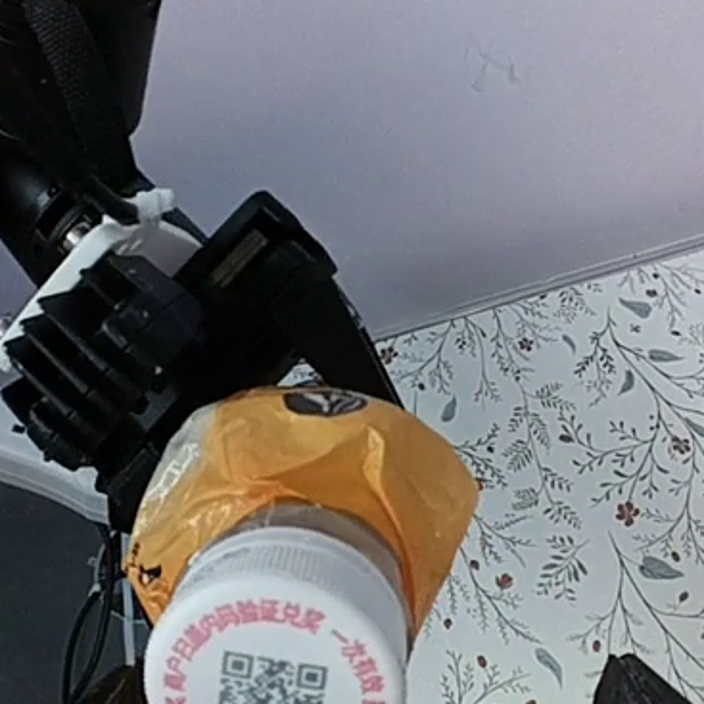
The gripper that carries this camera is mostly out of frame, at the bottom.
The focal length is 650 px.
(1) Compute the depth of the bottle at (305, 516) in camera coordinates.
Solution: around 8.0 cm
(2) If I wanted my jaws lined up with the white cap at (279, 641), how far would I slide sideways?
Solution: 1.0 cm left
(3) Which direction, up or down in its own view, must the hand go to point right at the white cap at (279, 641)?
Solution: up
